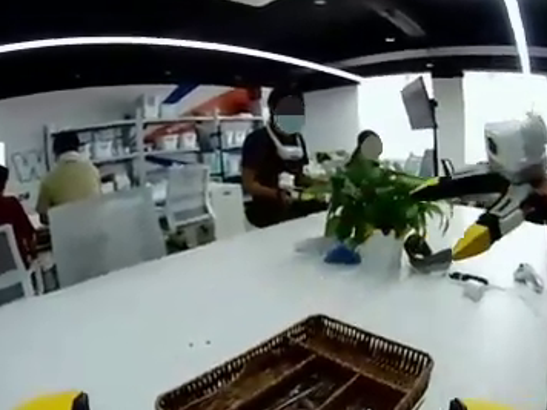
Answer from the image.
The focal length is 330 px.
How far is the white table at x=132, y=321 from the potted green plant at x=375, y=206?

67.3 cm

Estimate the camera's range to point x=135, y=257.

117.7 cm

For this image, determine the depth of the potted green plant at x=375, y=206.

82.3 cm

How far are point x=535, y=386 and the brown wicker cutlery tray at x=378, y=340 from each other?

30.7 cm

